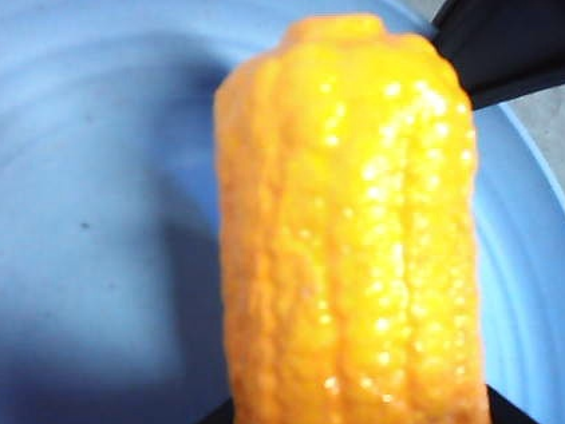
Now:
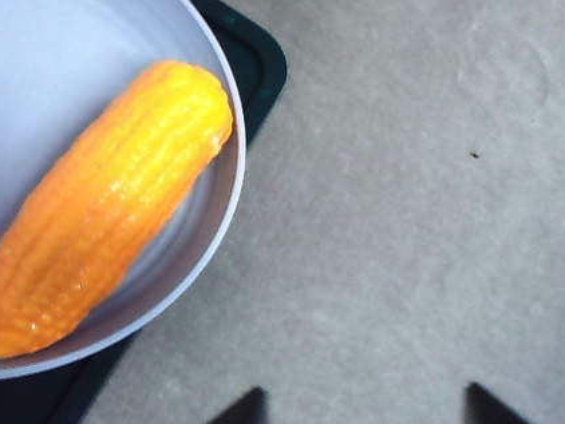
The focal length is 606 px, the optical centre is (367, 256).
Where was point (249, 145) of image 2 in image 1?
hidden
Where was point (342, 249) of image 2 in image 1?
hidden
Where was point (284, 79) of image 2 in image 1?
hidden
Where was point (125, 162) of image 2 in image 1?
hidden
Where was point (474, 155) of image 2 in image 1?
hidden
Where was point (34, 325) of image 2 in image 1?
out of view
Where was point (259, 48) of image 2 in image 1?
hidden
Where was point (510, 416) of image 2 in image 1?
on the gripper
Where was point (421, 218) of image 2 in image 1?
hidden
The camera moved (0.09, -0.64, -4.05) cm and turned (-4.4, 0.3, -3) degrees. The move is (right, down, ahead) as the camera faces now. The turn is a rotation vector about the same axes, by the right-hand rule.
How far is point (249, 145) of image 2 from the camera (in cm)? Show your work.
Same point in image 1: hidden, so can't triangulate
Depth ~ 30.8 cm
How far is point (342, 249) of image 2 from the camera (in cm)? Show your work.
Same point in image 1: hidden, so can't triangulate
Depth ~ 31.3 cm
